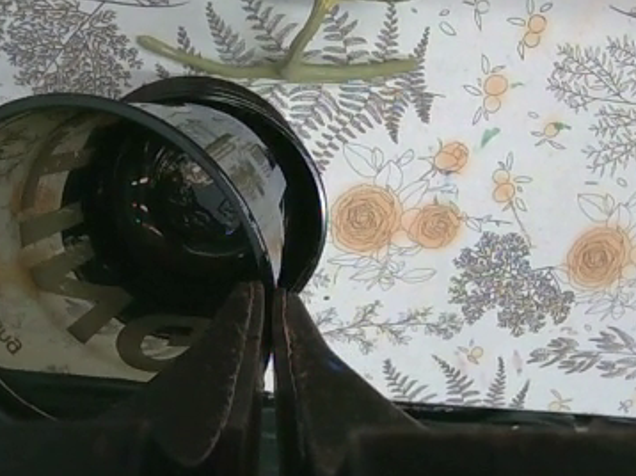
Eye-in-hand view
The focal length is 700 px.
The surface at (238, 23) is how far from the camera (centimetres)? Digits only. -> 33.4
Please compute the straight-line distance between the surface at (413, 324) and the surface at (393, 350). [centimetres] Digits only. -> 2.0
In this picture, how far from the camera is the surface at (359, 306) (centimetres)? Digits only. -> 40.5
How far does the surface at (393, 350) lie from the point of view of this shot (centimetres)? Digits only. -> 42.0
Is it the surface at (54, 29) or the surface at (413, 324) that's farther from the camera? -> surface at (413, 324)
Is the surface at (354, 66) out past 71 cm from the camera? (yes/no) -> No.
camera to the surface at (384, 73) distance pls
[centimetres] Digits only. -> 35.1
